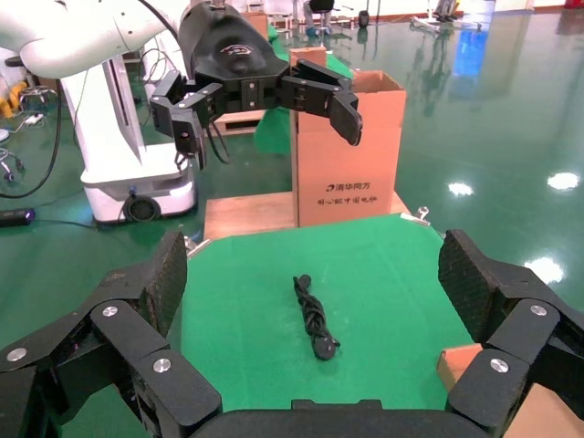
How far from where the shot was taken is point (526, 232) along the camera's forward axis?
1979 millimetres

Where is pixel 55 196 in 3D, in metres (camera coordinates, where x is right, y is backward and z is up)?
(-1.596, -2.661, 0.150)

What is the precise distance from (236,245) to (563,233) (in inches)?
70.31

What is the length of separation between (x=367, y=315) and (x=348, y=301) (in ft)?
0.16

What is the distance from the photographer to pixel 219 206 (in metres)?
2.36

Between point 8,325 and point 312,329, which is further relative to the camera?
point 8,325

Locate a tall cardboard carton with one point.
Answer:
(349, 155)

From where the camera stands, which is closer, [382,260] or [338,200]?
[382,260]

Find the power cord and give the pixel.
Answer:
(313,318)

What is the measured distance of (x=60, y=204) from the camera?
2.56 m

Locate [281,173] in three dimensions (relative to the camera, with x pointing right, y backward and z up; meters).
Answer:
(-0.073, -2.762, 0.311)

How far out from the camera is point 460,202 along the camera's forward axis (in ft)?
7.36

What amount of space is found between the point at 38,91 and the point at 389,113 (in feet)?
14.65

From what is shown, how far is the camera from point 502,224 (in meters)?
2.05

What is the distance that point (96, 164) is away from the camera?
2183mm

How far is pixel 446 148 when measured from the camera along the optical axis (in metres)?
2.80

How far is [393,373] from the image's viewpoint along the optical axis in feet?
2.09

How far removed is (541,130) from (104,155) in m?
3.04

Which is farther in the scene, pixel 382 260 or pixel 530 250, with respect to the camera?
pixel 530 250
